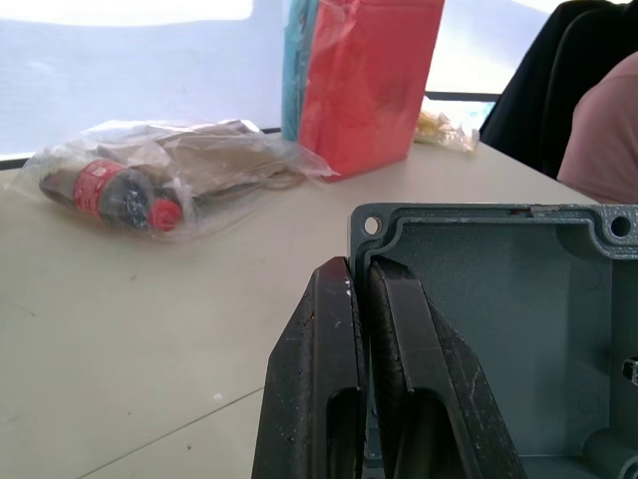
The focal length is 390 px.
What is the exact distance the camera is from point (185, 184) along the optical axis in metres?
0.426

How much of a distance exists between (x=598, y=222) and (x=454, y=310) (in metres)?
0.040

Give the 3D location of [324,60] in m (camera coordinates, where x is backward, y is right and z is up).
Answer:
(-0.429, 0.005, 0.195)

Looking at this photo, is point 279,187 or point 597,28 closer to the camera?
point 279,187

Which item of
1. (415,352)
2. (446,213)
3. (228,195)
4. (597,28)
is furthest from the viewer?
(597,28)

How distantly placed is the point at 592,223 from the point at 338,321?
0.223ft

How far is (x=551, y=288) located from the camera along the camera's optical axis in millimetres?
105

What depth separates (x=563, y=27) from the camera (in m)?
0.811

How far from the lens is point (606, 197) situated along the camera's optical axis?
73.0 cm

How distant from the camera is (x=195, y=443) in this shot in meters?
0.240

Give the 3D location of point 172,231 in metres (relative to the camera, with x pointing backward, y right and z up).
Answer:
(-0.385, -0.145, 0.007)

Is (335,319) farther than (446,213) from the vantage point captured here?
No

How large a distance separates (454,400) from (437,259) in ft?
0.171

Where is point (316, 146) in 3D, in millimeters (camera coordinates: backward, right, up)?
(-475, -4, 111)

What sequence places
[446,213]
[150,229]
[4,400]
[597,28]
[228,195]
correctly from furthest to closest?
[597,28], [228,195], [150,229], [4,400], [446,213]

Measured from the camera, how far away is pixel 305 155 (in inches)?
19.04

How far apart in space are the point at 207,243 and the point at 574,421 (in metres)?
0.350

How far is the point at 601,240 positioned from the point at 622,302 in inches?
0.91

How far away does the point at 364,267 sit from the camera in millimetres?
88

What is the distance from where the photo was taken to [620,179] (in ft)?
2.346

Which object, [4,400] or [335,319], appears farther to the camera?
[4,400]

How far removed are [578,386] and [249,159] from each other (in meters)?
0.443

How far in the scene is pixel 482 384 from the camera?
60mm
